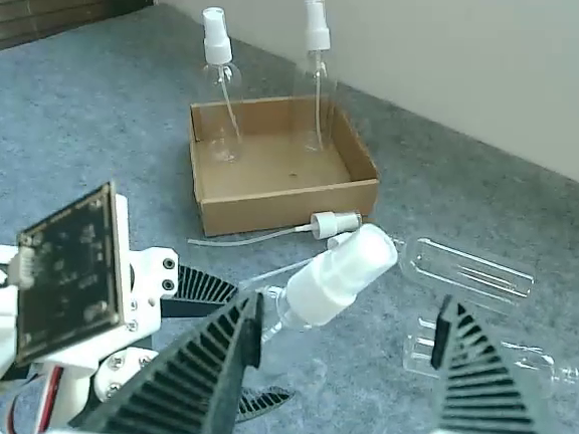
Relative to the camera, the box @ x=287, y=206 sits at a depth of 37.9 cm.
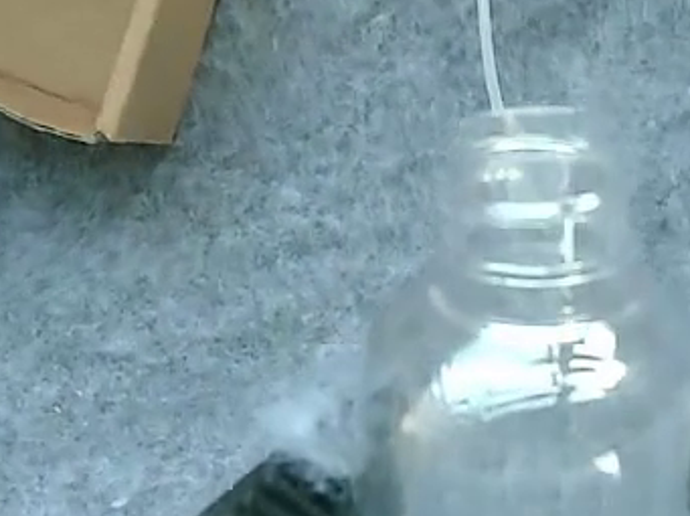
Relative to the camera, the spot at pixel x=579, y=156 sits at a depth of 24.1 cm.
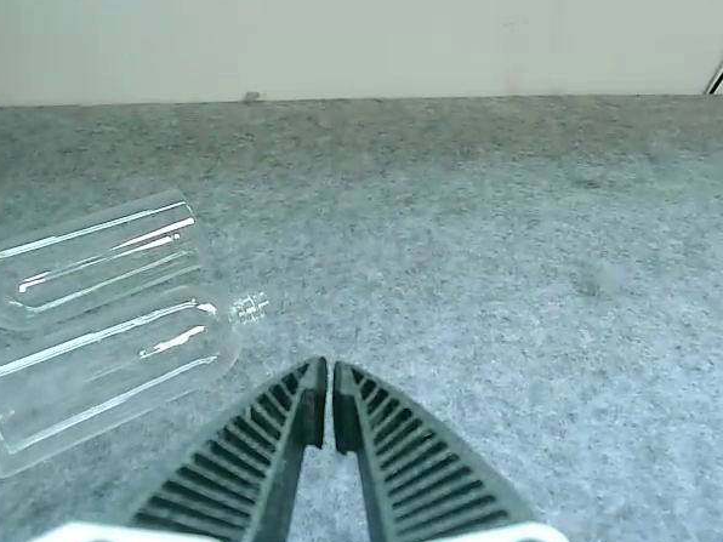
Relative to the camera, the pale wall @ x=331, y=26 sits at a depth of 39.3 cm.
